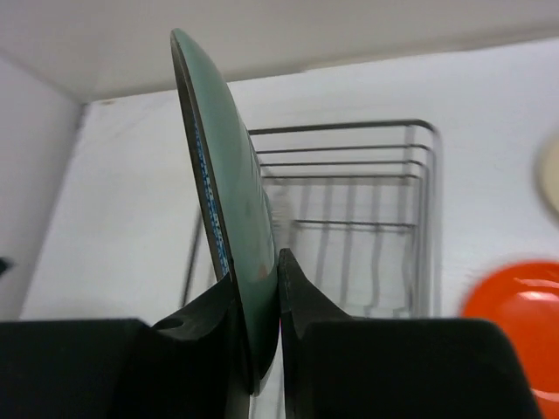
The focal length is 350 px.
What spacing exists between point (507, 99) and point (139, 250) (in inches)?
22.04

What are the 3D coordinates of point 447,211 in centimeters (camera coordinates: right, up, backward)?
(19.5, 0.0, -40.2)

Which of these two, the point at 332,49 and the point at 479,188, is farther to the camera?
the point at 332,49

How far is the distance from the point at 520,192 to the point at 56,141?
81.6 centimetres

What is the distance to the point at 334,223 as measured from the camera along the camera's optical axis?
0.45 meters

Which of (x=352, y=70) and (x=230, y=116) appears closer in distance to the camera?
(x=230, y=116)

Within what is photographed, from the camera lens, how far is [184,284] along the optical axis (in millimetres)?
492

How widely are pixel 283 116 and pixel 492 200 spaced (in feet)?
1.00

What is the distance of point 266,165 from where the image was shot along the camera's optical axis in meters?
0.51

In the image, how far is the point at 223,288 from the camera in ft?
0.32

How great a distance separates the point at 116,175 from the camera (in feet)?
2.06

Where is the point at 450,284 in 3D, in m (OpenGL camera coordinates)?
(0.186, -0.080, -0.378)

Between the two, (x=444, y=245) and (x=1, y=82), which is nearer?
(x=444, y=245)

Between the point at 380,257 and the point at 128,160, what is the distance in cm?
47.4

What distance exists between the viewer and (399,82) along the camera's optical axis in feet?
1.56

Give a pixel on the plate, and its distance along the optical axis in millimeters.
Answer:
(218, 175), 101 millimeters

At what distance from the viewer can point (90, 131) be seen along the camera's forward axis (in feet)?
2.28

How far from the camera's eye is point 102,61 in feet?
1.96
